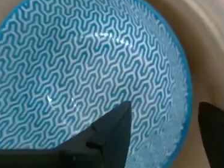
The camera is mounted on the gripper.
Where along the depth axis is the blue patterned bowl at pixel (72, 70), counting from the camera?
(A) 0.260 m (B) 0.119 m (C) 0.568 m
B
Where along the depth axis is point (121, 29), counting from the camera?
(A) 0.220 m (B) 0.054 m (C) 0.109 m (D) 0.445 m
C
Where along the depth axis is point (60, 57), counting from the camera?
(A) 0.170 m (B) 0.084 m (C) 0.119 m
C
Where along the depth axis is point (118, 127), counting from the camera?
(A) 0.078 m (B) 0.135 m
A
Where along the depth axis is point (89, 21), counting from the camera?
(A) 0.113 m (B) 0.067 m
A
Where along the depth axis is point (47, 26), counting from the camera?
(A) 0.219 m (B) 0.416 m (C) 0.115 m
C
Please compute the straight-line distance between point (47, 26) and point (60, 57).
(A) 0.110 m (B) 0.034 m (C) 0.061 m (D) 0.019 m
D
Tell me how far into the scene point (2, 62) sits, measured from the camera.
(A) 0.119 m (B) 0.220 m
A
